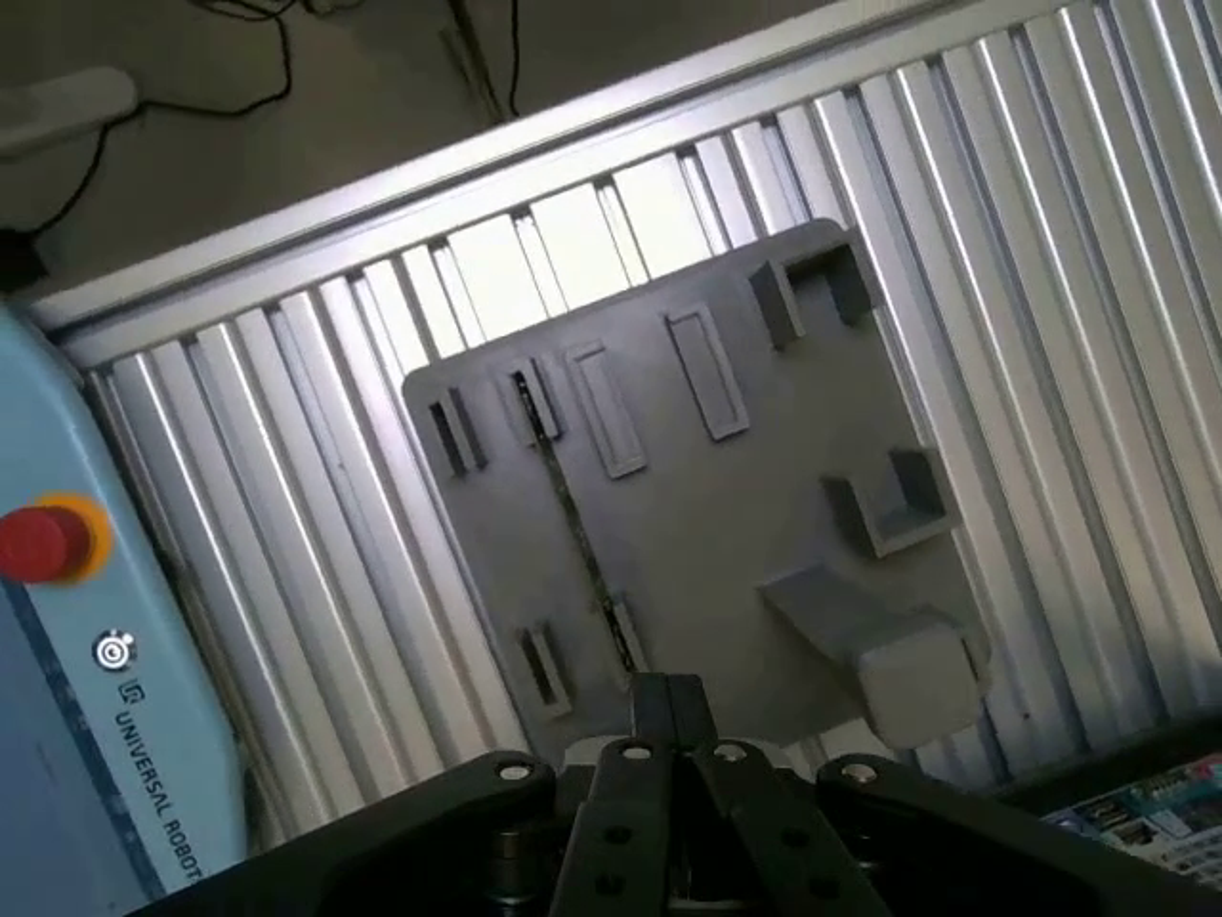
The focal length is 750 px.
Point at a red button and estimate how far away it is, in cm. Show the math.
Position in the image: (44, 539)
Edges: (45, 507), (45, 581)
Span in pixels = 581 − 507 = 74 px
Physical span ≈ 2.8 cm
Depth = focal length × physical span / span in pixels = 750 × 2.8 / 74 = 28.4 cm
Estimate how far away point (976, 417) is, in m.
0.344
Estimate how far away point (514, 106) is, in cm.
113.9
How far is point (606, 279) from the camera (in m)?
0.336
